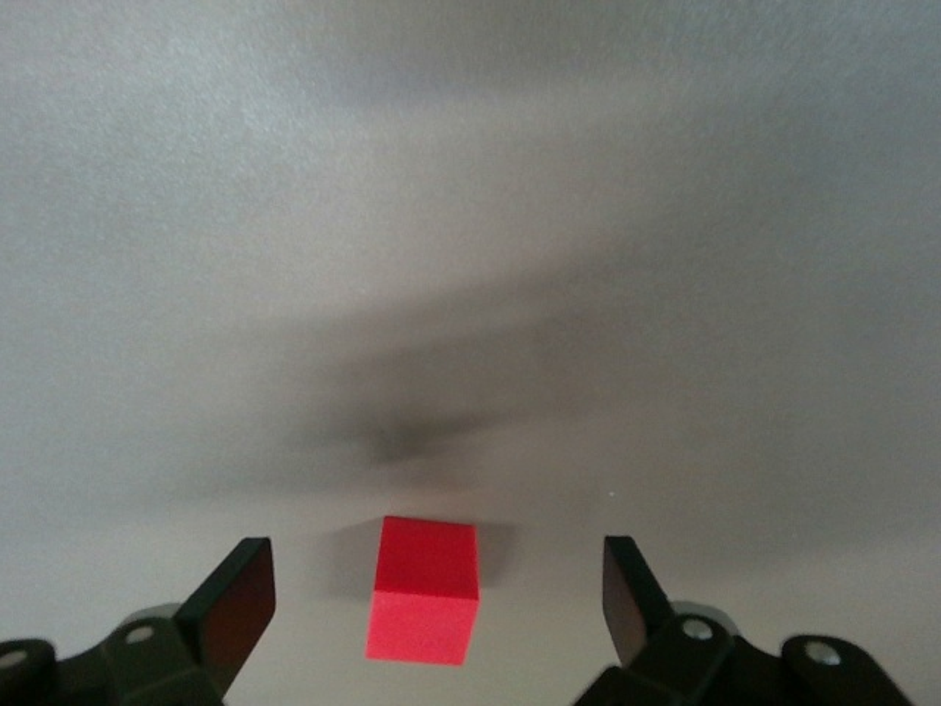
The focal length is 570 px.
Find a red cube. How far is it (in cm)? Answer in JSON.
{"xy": [427, 592], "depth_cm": 18.4}
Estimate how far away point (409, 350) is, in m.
0.175
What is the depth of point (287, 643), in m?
0.238
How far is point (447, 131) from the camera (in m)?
0.145
